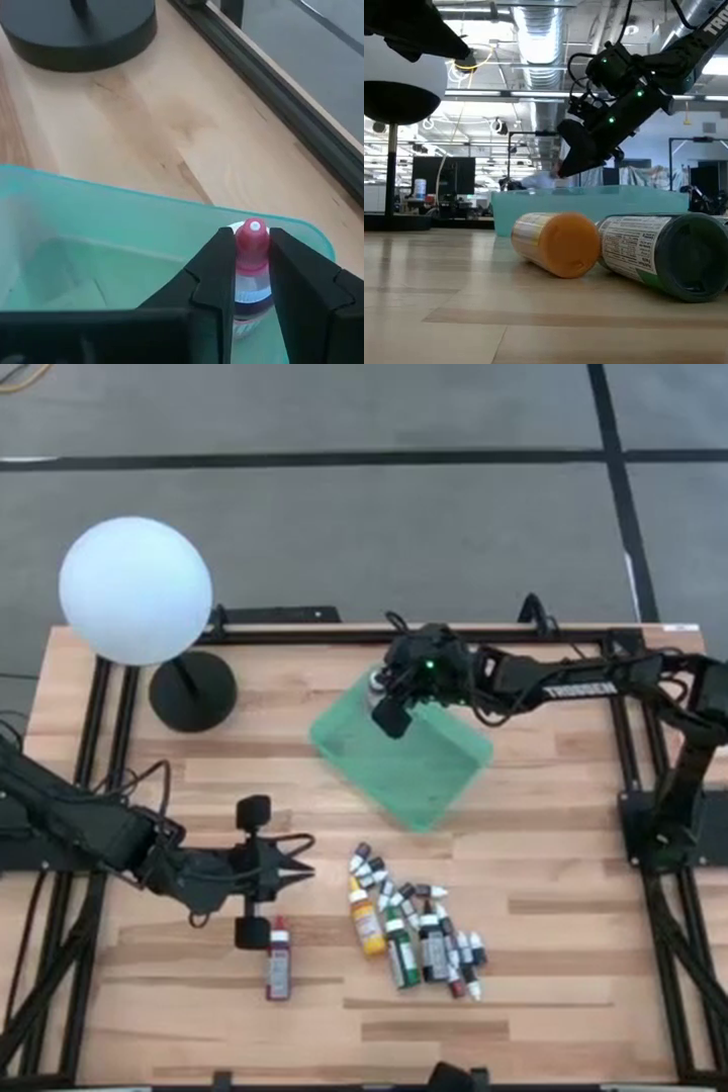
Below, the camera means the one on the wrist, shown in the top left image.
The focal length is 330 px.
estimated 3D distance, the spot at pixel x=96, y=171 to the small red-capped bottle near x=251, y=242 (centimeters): 18.4
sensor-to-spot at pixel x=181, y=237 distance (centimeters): 20.7
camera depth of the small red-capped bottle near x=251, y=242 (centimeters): 10.0
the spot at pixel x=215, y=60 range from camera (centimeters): 33.2
